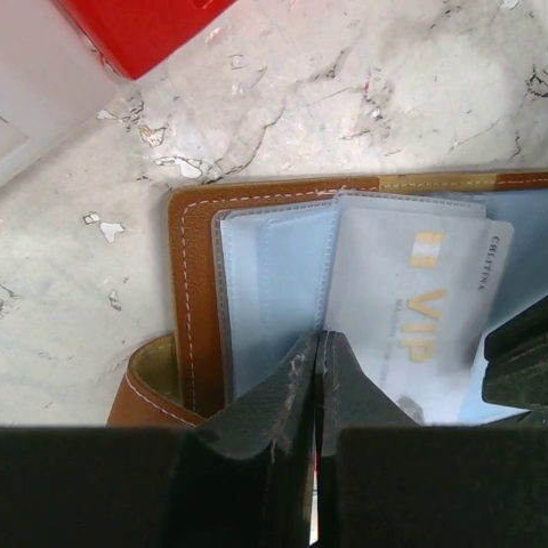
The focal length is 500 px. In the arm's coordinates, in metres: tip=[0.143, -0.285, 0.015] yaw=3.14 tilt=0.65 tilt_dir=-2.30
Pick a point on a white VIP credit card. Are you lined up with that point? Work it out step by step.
White VIP credit card: at (417, 273)
Where the gripper would land if it went straight down: (313, 332)
Offset right in the image: about 0.029 m
Offset up in the image: about 0.019 m
Image right, in the arm's axes = (cos(yaw), sin(yaw)) = (cos(3.14), sin(3.14)) = (-1.000, 0.002)
Image up, in the arm's axes = (-sin(yaw), cos(yaw)) = (-0.002, -1.000)
Move = offset right * image right + offset up * image up = 0.029 * (-1.000, 0.002) + 0.019 * (-0.002, -1.000) = (-0.029, -0.019) m
New position = tip + move = (0.143, -0.285) + (-0.029, -0.019) = (0.114, -0.304) m
Length of the move = sqrt((-0.029)^2 + (-0.019)^2) = 0.035 m
Lined up (within 0.02 m)? 0.035 >= 0.02, so no
